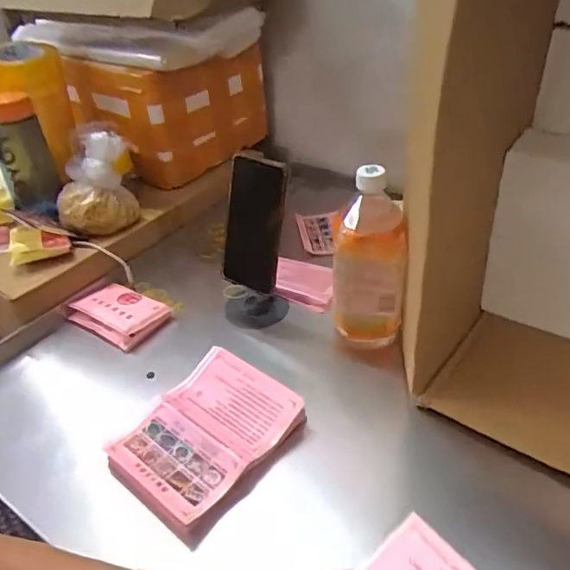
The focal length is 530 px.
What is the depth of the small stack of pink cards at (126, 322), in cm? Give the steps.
Endpoints: (68, 306), (172, 315)
Actual size ≈ 13.7 cm
Apparent size = √((172 − 68)² + (315 − 306)²) = 104 px
Depth = focal length × actual size / apparent size = 530 × 13.7 / 104 = 69.8 cm
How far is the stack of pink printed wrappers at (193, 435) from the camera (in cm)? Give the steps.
Endpoints: (263, 372), (145, 506)
Actual size ≈ 17.7 cm
Apparent size = √((263 − 145)² + (506 − 372)²) = 179 px
Depth = focal length × actual size / apparent size = 530 × 17.7 / 179 = 52.4 cm
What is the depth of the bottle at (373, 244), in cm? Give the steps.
Endpoints: (370, 163), (372, 347)
Actual size ≈ 20.3 cm
Apparent size = √((372 − 370)² + (347 − 163)²) = 184 px
Depth = focal length × actual size / apparent size = 530 × 20.3 / 184 = 58.5 cm
